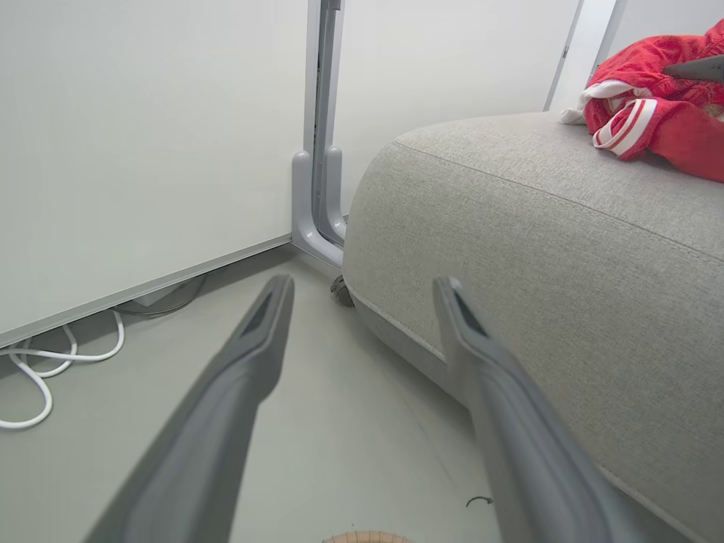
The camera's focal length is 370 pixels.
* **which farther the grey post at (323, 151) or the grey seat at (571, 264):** the grey post
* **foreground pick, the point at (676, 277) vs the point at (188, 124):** the point at (676, 277)
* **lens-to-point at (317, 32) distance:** 571 mm
